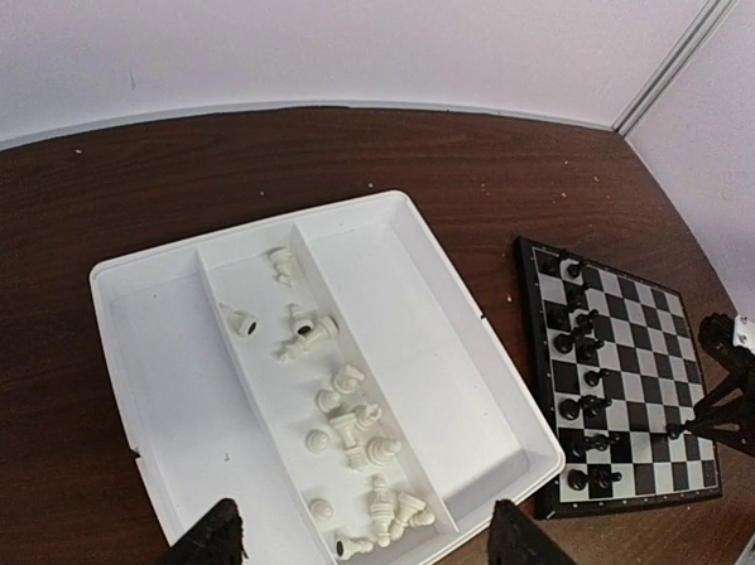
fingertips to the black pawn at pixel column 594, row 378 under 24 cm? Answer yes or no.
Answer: no
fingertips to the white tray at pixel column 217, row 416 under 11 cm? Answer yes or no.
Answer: no
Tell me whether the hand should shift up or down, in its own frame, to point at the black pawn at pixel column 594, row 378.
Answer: down
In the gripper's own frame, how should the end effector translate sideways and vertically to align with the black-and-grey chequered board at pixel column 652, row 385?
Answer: right: 30.5 cm / down: 14.7 cm
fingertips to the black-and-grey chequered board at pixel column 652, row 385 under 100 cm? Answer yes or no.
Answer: yes
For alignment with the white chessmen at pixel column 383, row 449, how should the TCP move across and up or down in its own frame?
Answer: right: 1.1 cm / down: 11.6 cm
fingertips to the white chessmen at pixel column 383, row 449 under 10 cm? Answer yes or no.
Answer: no
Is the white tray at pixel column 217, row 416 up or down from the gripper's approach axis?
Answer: down
